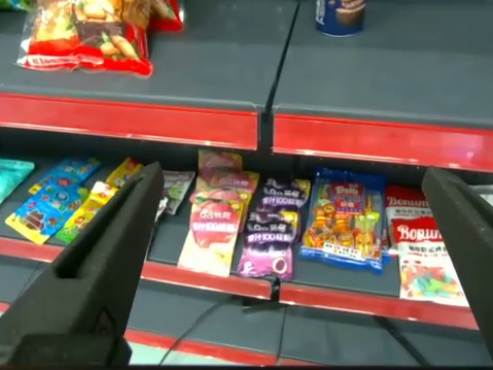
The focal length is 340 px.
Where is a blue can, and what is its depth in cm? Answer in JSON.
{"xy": [330, 24], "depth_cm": 44.0}
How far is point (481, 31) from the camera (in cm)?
44.4
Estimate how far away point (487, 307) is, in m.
0.093
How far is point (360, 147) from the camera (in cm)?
33.9
